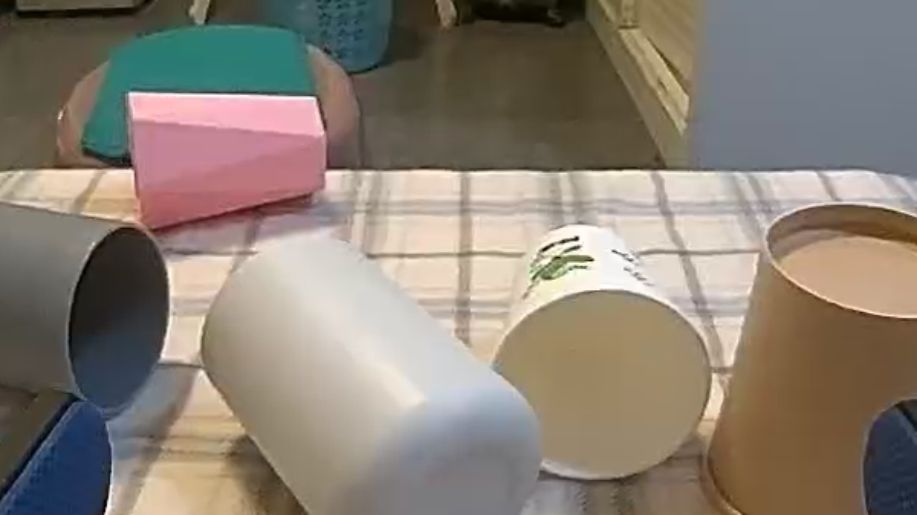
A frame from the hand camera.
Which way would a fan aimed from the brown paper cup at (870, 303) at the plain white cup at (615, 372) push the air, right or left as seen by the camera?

Left.

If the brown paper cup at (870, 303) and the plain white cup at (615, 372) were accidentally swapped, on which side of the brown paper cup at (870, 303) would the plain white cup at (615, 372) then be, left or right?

Right.

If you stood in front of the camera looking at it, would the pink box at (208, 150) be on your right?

Yes.

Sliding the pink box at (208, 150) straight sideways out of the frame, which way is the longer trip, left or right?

Right.

